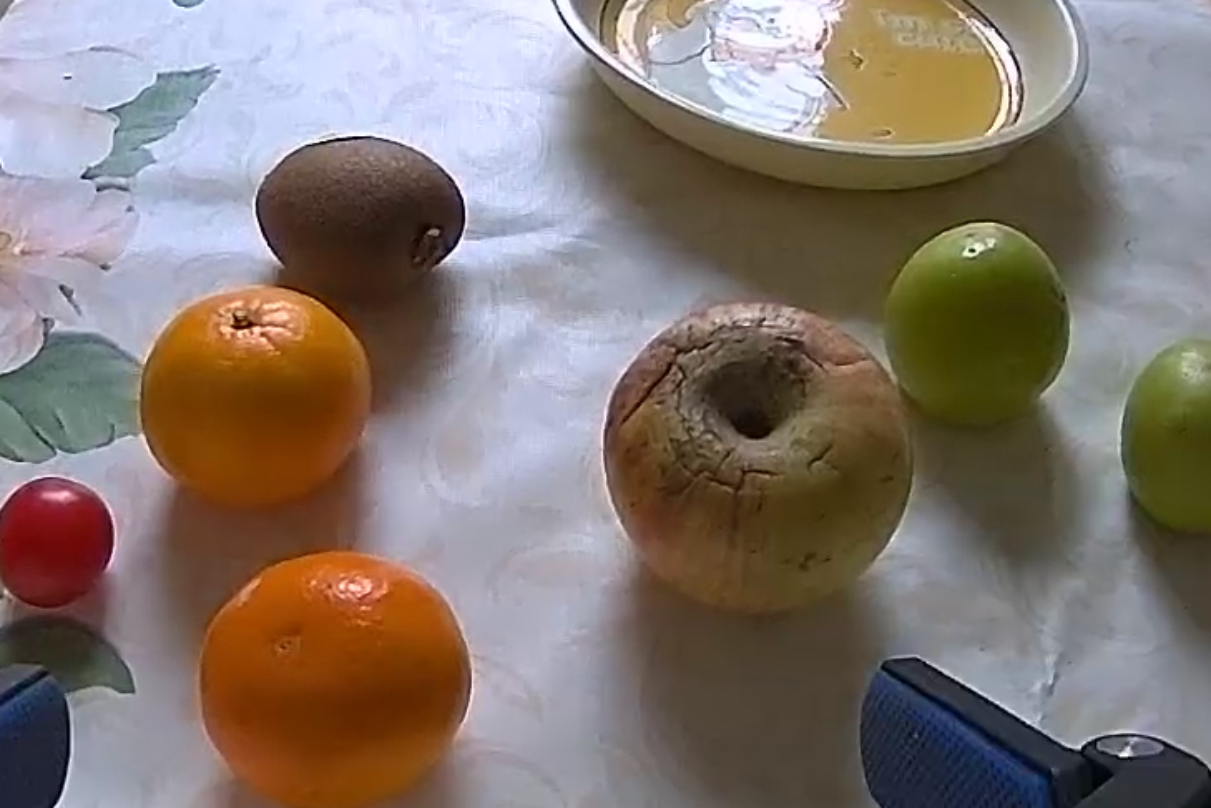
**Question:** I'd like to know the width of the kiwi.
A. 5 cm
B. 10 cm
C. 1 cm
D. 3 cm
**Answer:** A

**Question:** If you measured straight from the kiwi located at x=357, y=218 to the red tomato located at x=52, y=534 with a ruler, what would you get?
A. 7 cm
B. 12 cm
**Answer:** B

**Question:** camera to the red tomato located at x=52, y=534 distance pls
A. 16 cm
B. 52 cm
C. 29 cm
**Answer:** C

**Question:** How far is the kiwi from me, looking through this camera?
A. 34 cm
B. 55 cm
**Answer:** A

